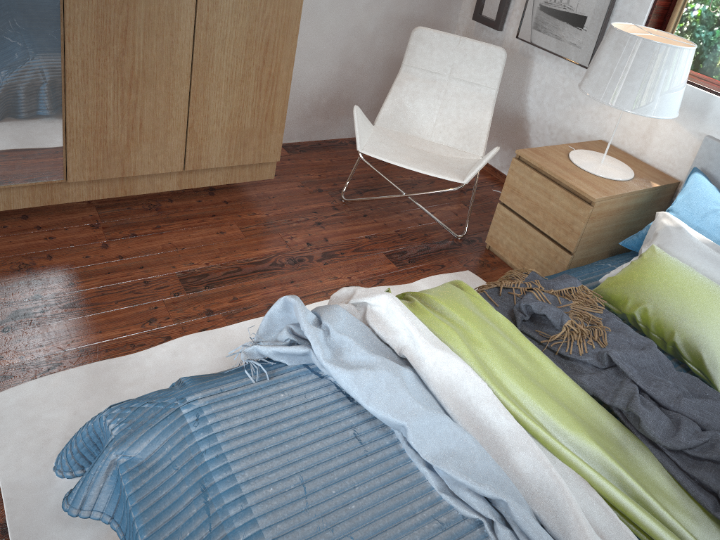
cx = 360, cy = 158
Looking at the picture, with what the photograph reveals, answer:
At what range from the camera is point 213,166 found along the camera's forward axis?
259 centimetres

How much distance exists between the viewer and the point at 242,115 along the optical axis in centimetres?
255

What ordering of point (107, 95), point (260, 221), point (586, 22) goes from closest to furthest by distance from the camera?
1. point (107, 95)
2. point (260, 221)
3. point (586, 22)

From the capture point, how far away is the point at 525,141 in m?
3.41

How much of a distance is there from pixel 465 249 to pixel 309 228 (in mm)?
722

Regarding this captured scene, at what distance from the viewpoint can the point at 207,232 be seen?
8.40 feet

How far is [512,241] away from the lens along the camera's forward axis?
107 inches

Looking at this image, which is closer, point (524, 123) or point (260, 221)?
point (260, 221)

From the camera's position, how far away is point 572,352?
68.4 inches

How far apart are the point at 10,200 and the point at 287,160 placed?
1390 mm

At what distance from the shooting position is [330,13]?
3.26m

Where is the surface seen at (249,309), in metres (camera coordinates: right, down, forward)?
(-0.39, 0.54, 2.19)

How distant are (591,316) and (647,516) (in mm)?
696

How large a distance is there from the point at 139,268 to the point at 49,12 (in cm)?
95

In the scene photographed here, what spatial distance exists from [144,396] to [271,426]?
1.14 ft

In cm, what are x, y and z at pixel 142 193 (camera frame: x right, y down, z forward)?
(-89, 14, 251)

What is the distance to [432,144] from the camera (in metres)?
3.16

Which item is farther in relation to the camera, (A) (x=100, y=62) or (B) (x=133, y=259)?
(B) (x=133, y=259)

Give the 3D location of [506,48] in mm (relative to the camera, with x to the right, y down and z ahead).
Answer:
(828, -620, 3466)

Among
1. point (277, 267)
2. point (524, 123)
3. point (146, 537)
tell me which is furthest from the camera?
point (524, 123)

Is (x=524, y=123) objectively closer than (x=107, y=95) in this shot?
No

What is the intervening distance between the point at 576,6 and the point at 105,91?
2202 millimetres

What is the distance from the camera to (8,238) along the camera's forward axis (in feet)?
7.50
